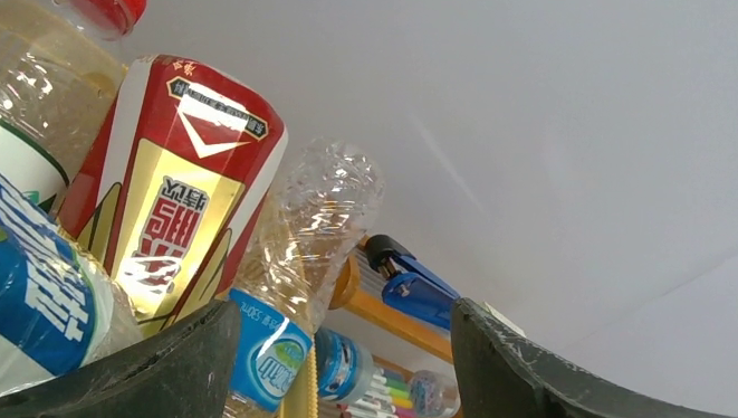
(1) Which is closer: point (628, 234), point (528, 89)?
Solution: Point (528, 89)
(2) Camera-to-point (271, 311) range?
Solution: 9 in
(3) please estimate depth for point (99, 30)
Solution: 8 in
(4) What's the range from the camera to point (585, 406)?
Solution: 3 in
(5) For this image, determine the depth of point (369, 119).
Solution: 16 in
(6) Report the depth value at point (55, 169).
Solution: 7 in
